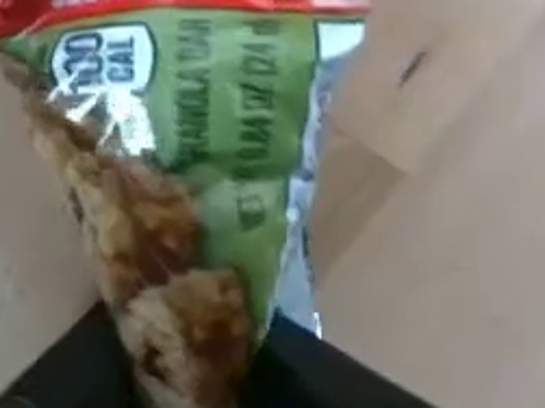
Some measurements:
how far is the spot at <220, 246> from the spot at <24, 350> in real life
My estimate is 37 mm.
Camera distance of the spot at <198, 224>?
I'd say 75 mm.
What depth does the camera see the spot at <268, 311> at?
The camera is 81 mm from the spot at <268, 311>.
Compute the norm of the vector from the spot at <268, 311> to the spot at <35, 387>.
About 27 mm.
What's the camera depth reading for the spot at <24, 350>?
Looks like 94 mm.
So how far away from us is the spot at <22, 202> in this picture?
83 mm or so.
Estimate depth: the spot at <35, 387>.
Somewhere near 71 mm.
